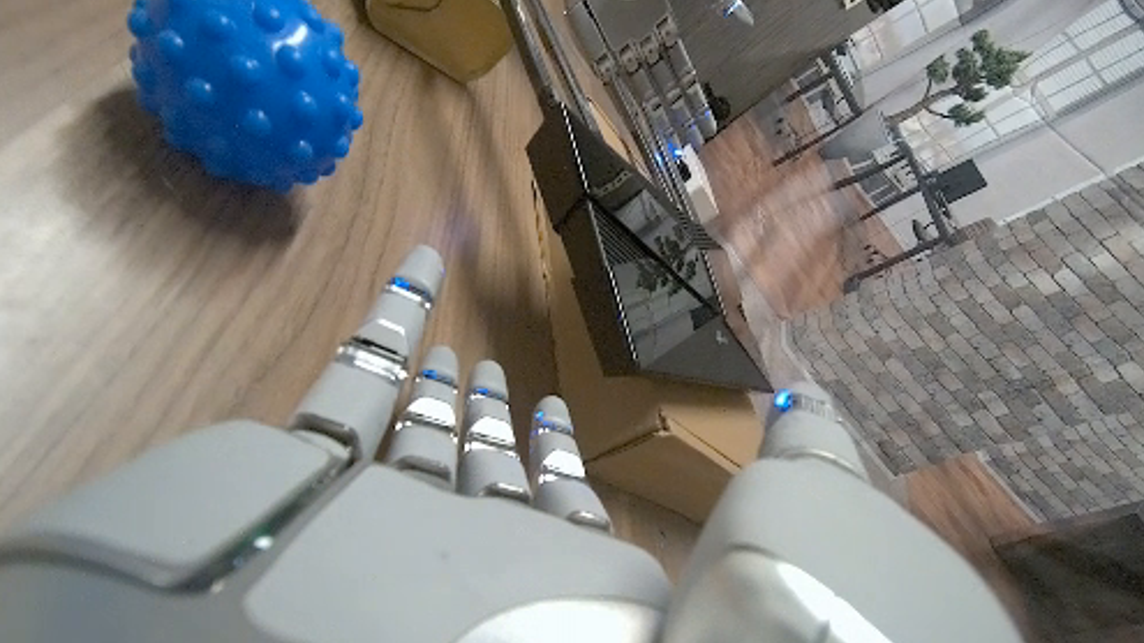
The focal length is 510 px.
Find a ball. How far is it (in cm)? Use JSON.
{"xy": [243, 70], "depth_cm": 14.4}
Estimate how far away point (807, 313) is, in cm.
78.6
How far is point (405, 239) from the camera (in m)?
0.25
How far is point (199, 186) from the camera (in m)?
0.17
